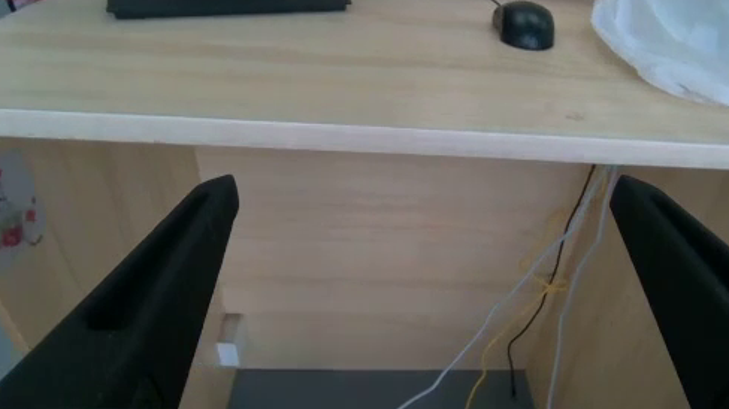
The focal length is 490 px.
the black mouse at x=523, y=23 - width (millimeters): 54
